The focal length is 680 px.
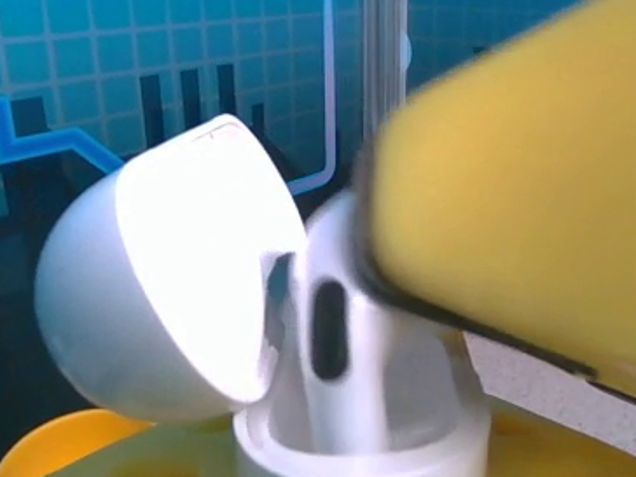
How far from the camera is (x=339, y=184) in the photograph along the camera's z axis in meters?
0.824

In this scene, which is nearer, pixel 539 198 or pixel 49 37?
pixel 539 198

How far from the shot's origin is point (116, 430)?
19.68 inches

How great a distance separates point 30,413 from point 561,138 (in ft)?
2.041

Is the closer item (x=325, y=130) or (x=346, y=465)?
(x=346, y=465)

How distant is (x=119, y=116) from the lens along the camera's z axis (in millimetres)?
586

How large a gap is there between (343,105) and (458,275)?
30.11 inches

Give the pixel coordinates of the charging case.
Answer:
(172,292)

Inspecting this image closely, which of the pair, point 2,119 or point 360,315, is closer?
point 360,315

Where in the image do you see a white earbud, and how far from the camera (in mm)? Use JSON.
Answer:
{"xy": [324, 329], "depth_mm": 56}

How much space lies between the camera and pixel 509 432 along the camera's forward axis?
0.247ft

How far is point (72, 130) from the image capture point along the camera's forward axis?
0.557m

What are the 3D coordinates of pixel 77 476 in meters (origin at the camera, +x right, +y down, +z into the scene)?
(-0.024, 0.024, 0.071)

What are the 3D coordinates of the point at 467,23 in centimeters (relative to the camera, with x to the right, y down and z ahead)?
(16.6, -23.8, 73.0)

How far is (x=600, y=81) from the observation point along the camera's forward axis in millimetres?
41

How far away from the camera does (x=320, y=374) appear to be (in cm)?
5.5

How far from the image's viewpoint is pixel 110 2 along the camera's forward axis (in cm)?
55.3
